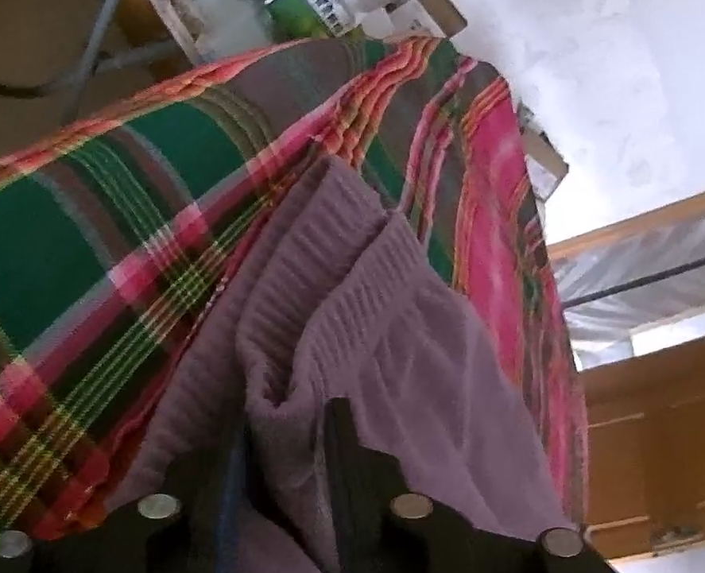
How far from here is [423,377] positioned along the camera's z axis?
182 millimetres

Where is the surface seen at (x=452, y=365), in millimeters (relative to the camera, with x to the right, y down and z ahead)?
(40, 31, 191)

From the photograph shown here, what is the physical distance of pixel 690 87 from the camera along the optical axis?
1.181m

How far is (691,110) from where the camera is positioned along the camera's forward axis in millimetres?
1220

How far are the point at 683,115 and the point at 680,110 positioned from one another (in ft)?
0.071

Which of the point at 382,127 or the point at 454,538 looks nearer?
the point at 454,538

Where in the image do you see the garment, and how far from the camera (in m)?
[374, 374], 0.160 m

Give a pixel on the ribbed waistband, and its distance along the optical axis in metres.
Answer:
(358, 287), 0.164 metres

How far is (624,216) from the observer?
149.1 cm

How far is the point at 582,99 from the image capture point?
1339mm

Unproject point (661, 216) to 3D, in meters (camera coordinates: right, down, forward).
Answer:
(1.081, -0.235, 1.441)

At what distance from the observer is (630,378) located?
1.954 metres

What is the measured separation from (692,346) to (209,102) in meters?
2.394

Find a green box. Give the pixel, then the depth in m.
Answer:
(307, 9), 0.492 m

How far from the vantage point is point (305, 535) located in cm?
11.6

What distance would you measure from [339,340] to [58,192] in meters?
0.093

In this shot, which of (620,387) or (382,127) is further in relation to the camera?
(620,387)

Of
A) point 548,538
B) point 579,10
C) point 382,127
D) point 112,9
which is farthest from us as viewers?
point 579,10

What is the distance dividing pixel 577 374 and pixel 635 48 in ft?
3.452

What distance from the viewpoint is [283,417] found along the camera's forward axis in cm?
11.9
